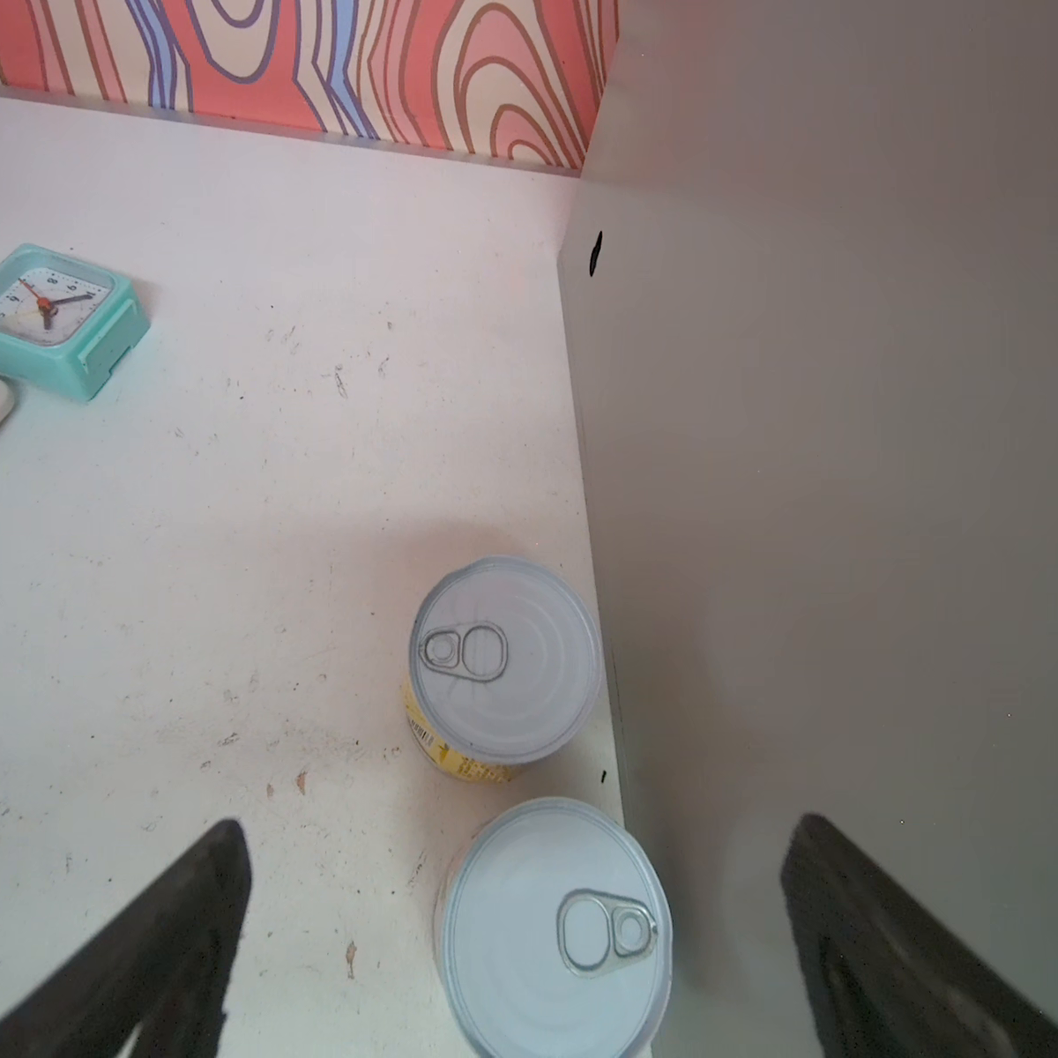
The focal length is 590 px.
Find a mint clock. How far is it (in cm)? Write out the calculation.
Pixel: (48, 321)
Edges: (27, 380), (69, 258)
Apparent size = √((69 − 27)² + (380 − 258)²) = 129 px
Real size ≈ 6.8 cm
Depth = focal length × real size ÷ apparent size = 590 × 6.8 ÷ 129 = 31.1 cm
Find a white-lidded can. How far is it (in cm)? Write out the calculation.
Pixel: (554, 935)
Edges: (434, 927), (671, 927)
Apparent size = 671 − 434 = 237 px
Real size ≈ 7.7 cm
Depth = focal length × real size ÷ apparent size = 590 × 7.7 ÷ 237 = 19.2 cm
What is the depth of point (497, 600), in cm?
23.4
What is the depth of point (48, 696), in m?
0.245
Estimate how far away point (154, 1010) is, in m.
0.077
